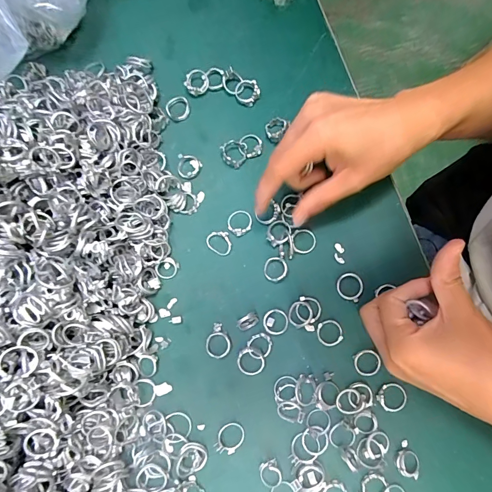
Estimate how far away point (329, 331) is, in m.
0.288
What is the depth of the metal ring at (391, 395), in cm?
28.1
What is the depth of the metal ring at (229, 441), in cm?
27.8
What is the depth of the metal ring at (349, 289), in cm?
29.7
